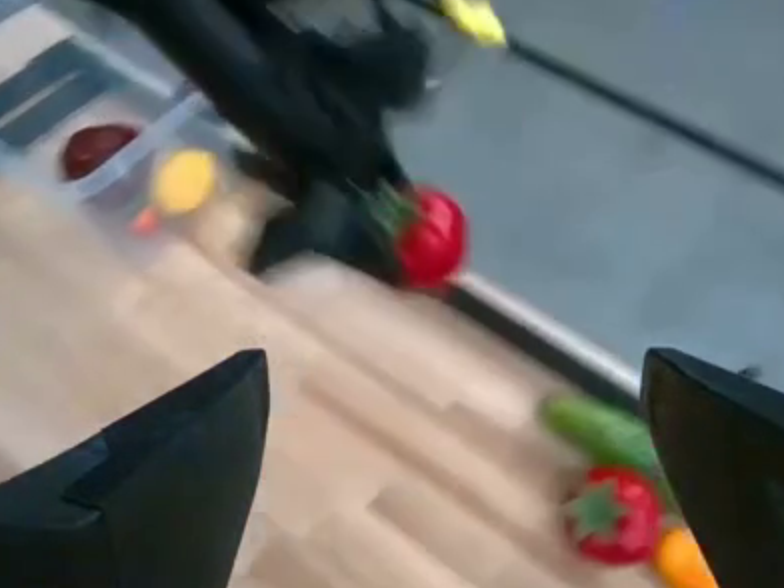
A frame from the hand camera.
Pick right or left: where is the cucumber relative to the gripper jaws in the photo?
A. left
B. right
Answer: B.
Is the gripper located left or right of the red tomato near (615, 511) in the camera view?
A. right
B. left
Answer: B.
